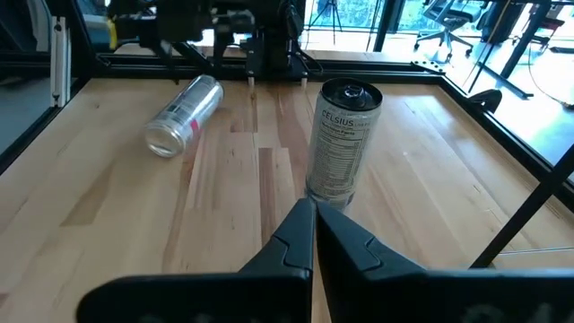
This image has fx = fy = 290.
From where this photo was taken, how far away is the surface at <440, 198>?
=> 1.3 ft.
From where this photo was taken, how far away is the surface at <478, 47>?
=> 10.9 ft.
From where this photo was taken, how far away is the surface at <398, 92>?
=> 2.0 ft.
